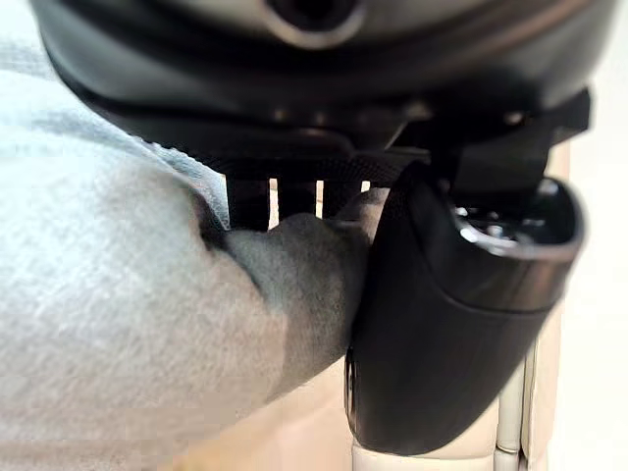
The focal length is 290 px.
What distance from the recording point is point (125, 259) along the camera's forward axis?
0.06 metres

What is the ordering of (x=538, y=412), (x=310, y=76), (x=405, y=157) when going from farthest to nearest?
(x=538, y=412)
(x=405, y=157)
(x=310, y=76)

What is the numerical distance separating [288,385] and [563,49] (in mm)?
82

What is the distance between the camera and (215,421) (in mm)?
74

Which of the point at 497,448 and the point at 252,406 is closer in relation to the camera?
the point at 252,406

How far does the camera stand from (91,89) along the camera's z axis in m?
0.05

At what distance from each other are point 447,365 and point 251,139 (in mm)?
59

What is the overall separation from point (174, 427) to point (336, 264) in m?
0.06

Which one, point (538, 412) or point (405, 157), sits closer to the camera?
point (405, 157)

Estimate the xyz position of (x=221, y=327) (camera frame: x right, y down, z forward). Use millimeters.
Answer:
(-23, 17, 65)

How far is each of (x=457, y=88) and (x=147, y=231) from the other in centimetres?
6.4

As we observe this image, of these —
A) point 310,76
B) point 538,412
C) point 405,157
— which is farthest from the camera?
point 538,412

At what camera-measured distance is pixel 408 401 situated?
0.07 metres

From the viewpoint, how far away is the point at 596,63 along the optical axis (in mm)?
45

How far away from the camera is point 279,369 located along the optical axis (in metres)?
0.07

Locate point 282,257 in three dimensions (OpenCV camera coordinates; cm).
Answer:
(-1.0, 0.1, 6.9)

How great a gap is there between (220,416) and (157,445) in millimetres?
16

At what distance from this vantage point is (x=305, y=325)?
6.9 centimetres

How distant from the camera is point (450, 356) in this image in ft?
0.19

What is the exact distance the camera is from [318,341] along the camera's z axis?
0.07 m

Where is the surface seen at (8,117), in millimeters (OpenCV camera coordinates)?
(-80, -34, 71)

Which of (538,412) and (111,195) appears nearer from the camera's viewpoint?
(111,195)

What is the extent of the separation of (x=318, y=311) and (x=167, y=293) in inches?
1.29
